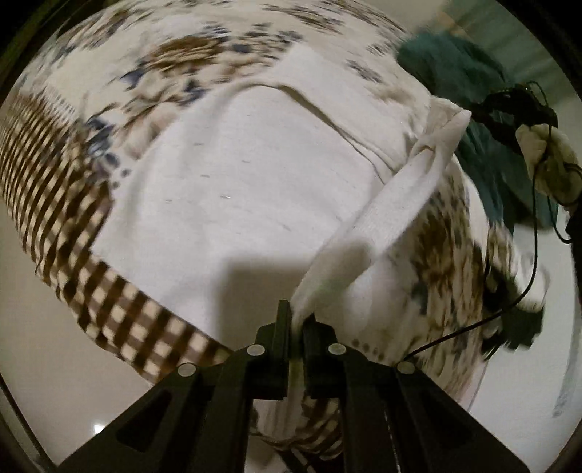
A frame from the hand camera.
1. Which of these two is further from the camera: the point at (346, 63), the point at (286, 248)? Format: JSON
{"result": "point at (346, 63)"}
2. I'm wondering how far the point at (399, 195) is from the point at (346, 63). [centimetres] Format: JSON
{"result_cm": 43.2}
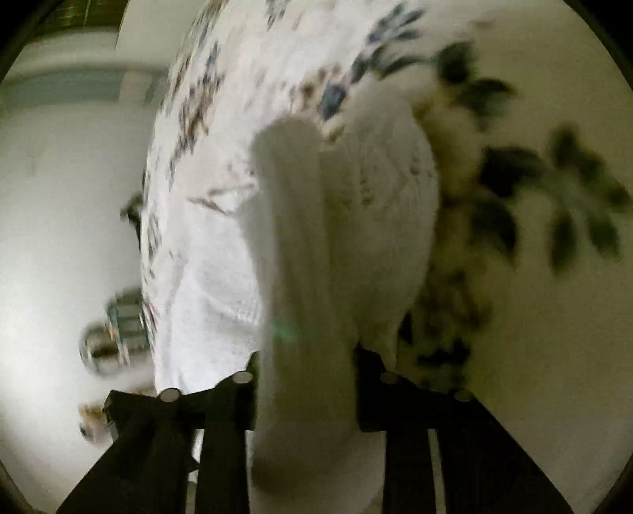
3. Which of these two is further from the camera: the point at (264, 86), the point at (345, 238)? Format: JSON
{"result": "point at (264, 86)"}
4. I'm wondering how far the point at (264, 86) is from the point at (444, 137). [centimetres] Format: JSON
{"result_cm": 20.2}
